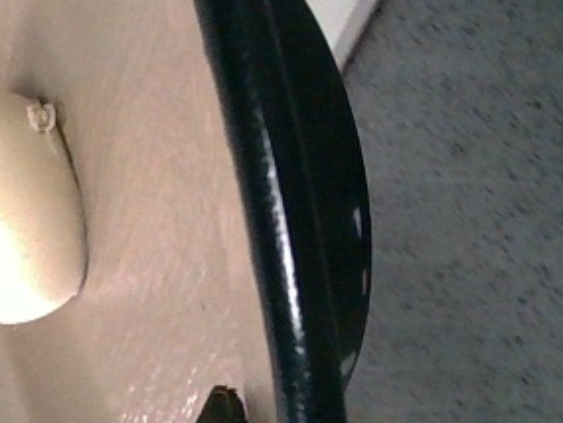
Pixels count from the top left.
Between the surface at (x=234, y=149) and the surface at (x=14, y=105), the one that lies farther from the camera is the surface at (x=14, y=105).
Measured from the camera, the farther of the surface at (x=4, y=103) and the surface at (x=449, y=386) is the surface at (x=449, y=386).
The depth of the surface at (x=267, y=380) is 2.6 in.
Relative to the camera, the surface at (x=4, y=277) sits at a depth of 6.6 in.
